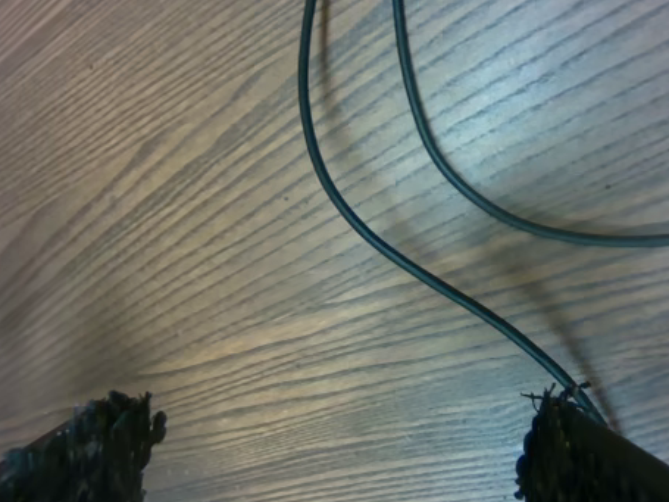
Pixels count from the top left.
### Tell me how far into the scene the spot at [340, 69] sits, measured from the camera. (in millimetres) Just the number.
223

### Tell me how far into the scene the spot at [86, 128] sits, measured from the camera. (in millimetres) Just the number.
282

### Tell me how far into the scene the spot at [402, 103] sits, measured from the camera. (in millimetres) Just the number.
215

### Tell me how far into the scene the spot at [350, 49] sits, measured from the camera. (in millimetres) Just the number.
220

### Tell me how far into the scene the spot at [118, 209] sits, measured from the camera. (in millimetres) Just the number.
282

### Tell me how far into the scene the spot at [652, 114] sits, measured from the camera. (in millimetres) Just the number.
182

